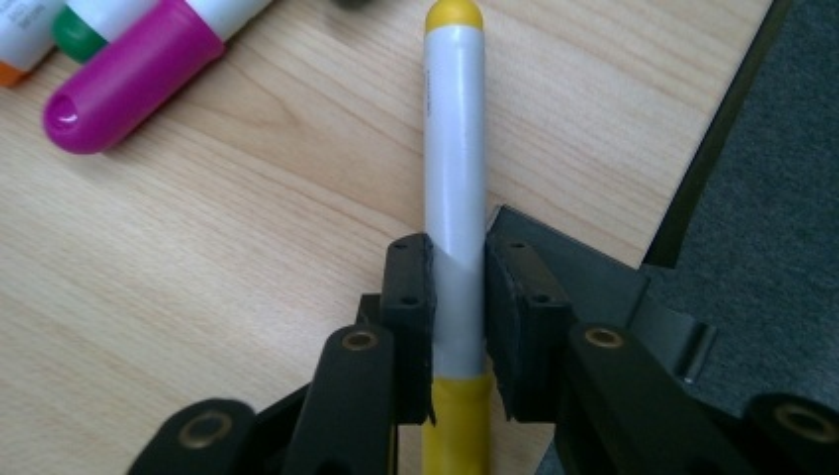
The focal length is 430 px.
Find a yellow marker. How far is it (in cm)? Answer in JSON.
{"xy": [456, 440], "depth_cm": 8.6}
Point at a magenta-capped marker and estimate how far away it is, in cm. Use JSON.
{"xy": [137, 72], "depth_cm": 10.5}
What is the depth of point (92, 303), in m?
0.115
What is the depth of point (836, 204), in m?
0.762
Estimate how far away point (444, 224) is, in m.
0.087
